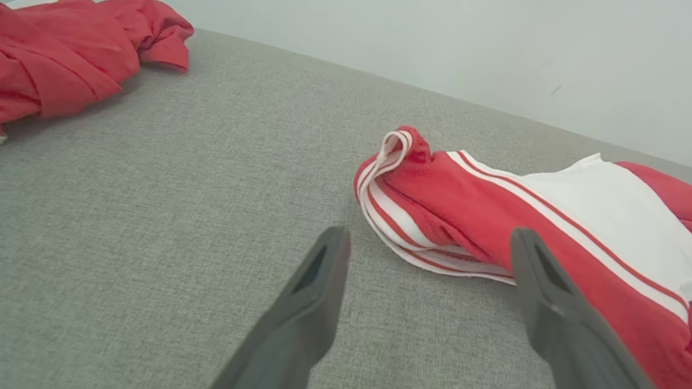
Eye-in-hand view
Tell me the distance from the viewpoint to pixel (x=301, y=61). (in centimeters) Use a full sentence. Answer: The camera is separated from pixel (x=301, y=61) by 42 cm.
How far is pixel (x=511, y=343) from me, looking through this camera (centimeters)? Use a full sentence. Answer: The distance from the camera to pixel (x=511, y=343) is 19 cm.
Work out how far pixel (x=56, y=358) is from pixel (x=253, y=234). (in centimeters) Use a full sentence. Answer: Pixel (x=56, y=358) and pixel (x=253, y=234) sit about 9 cm from each other.
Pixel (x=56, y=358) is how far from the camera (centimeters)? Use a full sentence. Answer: The camera sees pixel (x=56, y=358) at a depth of 17 cm.
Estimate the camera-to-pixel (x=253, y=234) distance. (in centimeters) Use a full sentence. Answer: The depth of pixel (x=253, y=234) is 22 cm.
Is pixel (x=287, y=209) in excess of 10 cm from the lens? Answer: yes
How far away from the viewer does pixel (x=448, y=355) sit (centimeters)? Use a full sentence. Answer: The distance between the lens and pixel (x=448, y=355) is 18 cm.
